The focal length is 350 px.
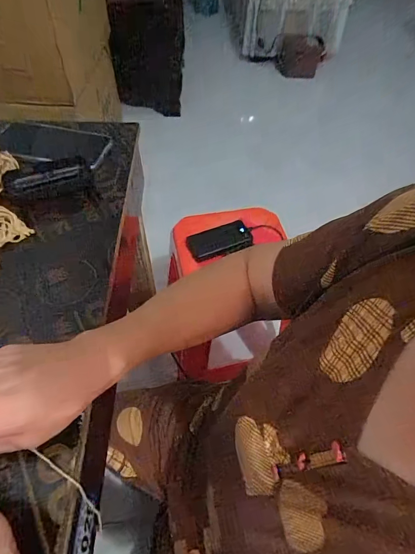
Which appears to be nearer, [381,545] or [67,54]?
[381,545]

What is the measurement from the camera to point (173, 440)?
53.2 cm

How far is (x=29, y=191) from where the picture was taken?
44.8cm

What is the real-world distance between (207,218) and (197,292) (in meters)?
0.624

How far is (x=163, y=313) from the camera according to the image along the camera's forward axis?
1.089 feet

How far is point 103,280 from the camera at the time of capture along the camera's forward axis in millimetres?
395

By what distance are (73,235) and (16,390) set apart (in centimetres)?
22.7

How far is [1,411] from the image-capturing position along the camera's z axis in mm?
241

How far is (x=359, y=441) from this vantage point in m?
0.197

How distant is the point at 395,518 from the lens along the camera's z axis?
166 mm

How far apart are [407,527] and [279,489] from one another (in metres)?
0.104

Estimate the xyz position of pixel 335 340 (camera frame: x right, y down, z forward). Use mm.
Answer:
(90, 45, 245)

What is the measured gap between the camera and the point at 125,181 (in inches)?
19.69

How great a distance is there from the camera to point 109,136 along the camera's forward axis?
1.779 ft

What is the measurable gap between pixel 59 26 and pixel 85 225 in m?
0.358

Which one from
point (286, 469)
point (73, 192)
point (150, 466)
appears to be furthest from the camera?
point (150, 466)

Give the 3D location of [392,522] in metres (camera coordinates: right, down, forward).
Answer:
(0.088, 0.117, 0.167)

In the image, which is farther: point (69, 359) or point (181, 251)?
point (181, 251)

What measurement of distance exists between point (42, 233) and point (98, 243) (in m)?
0.070

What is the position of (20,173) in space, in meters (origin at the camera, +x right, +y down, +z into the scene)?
(-0.248, -0.138, 0.455)

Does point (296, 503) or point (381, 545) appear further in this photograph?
point (296, 503)

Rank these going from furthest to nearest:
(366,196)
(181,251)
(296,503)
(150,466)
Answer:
1. (366,196)
2. (181,251)
3. (150,466)
4. (296,503)

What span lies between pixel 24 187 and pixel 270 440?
41.9 cm
